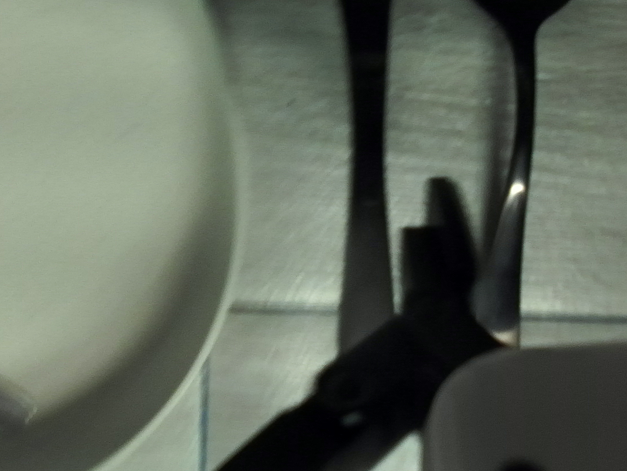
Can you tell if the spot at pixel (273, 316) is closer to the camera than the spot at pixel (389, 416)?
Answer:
No
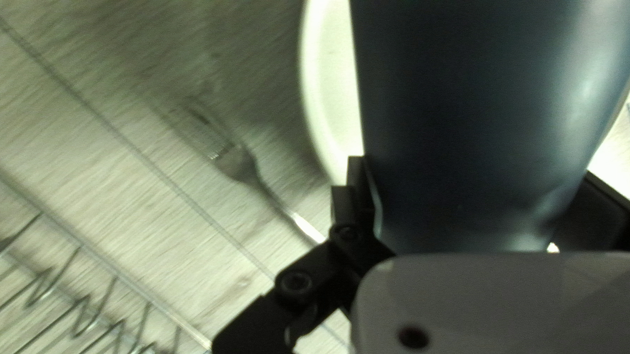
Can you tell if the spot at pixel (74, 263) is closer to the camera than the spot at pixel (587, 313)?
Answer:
No
